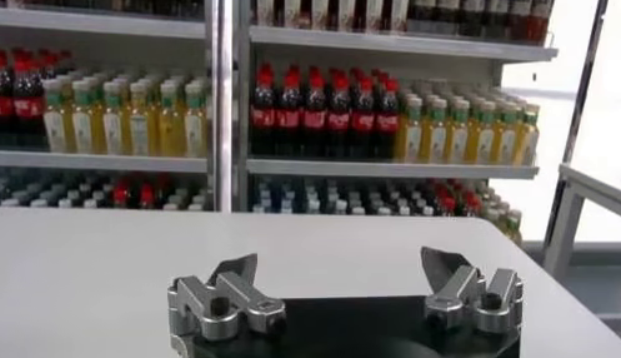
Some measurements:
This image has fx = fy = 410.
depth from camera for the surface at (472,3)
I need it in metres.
Approx. 1.13 meters
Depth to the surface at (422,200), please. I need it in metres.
Approx. 1.34 meters
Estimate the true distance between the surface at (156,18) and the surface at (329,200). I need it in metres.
Approx. 0.70 meters
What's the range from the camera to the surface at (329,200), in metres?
Approx. 1.28 meters
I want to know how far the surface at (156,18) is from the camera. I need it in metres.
Approx. 1.09 meters
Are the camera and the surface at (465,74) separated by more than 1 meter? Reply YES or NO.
YES
